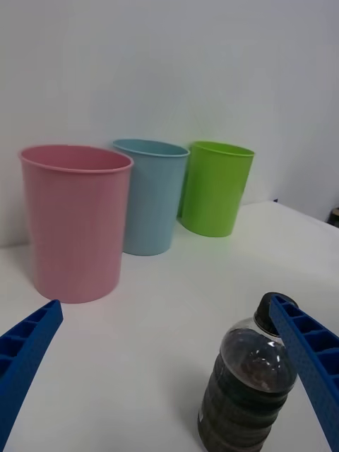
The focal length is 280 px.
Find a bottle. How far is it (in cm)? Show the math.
Position in the image: (251, 376)
Opposite edges: (215, 363), (291, 388)
Size in pixels = √((291 - 215)² + (388 - 363)²) = 80 px
Real size ≈ 6.7 cm
Distance = focal length × real size / size in pixels = 280 × 6.7 / 80 = 23.4 cm
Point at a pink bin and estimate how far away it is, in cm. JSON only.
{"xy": [77, 210], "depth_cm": 37.9}
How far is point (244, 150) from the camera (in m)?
0.75
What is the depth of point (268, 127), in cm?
89.6
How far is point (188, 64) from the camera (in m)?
0.63
